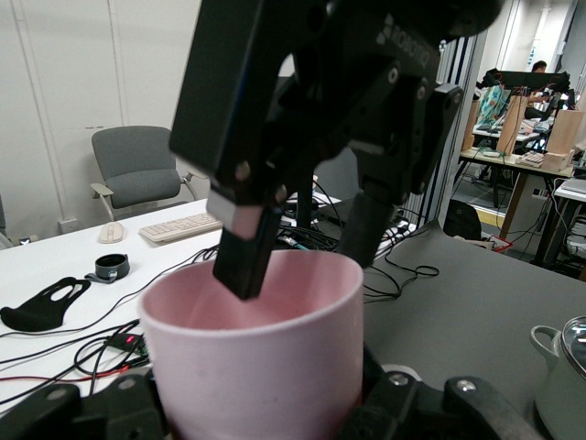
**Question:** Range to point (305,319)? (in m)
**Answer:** 0.088 metres

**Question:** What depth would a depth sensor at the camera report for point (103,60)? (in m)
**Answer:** 1.909 metres

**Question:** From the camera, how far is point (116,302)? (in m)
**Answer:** 0.767 metres

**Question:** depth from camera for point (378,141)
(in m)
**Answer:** 0.183 metres

